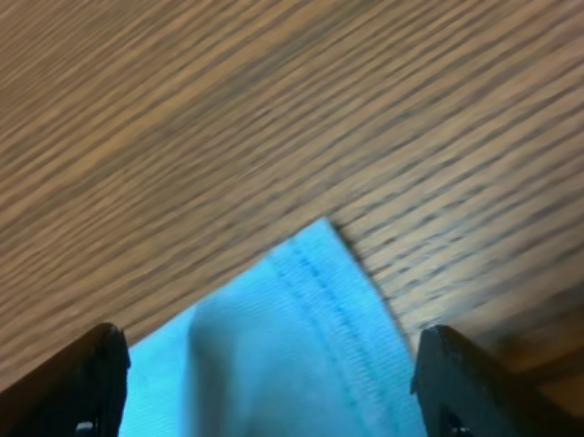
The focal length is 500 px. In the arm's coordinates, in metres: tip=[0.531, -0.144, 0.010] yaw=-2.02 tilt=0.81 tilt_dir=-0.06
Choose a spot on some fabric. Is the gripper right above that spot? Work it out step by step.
Fabric: pixel (277, 368)
Where the gripper would land: (298, 348)
Gap right in the picture ≈ -0.005 m
Gap up in the picture ≈ -0.004 m
Picture right, in the arm's axes = (cos(yaw), sin(yaw)) = (cos(-2.02), sin(-2.02)) = (-0.434, -0.901)
Picture up, in the arm's axes = (-sin(yaw), cos(yaw)) = (0.901, -0.434)
Move = gap right × picture right + gap up × picture up = -0.005 × (-0.434, -0.901) + (-0.004) × (0.901, -0.434) = (-0.001, 0.006) m
Goal = tip + move = (0.531, -0.144) + (-0.001, 0.006) = (0.530, -0.138) m
Length of the move = √((-0.001)² + 0.006²) = 0.006 m
Lined up (within 0.02 m)? 0.006 < 0.02, so yes
